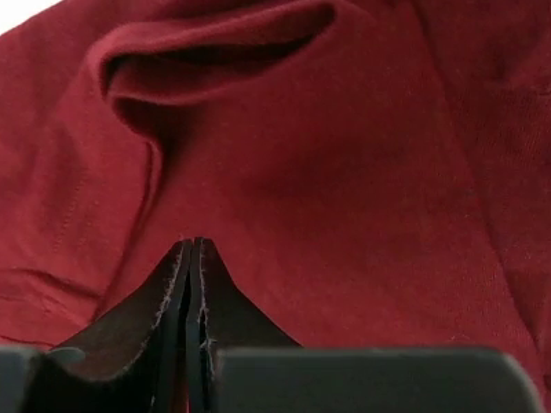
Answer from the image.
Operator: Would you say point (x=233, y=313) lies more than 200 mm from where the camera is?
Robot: no
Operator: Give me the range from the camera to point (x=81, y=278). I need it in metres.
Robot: 0.190 m
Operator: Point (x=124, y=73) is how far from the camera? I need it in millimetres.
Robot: 136 mm
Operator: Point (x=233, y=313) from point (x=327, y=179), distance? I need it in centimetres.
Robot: 7.0 cm
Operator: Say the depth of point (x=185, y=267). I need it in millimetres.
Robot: 118 mm
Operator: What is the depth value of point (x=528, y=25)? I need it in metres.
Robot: 0.118 m
